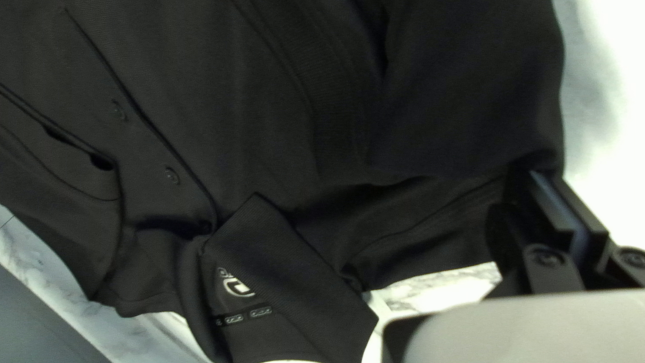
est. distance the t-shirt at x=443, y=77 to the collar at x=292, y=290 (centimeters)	15
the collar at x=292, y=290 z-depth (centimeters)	25
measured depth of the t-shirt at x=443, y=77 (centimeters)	16
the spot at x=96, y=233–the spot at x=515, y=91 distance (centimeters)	34
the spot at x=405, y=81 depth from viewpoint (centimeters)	17
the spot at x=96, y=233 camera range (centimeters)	37
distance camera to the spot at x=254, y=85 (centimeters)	23
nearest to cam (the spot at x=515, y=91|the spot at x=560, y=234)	spot at x=560, y=234
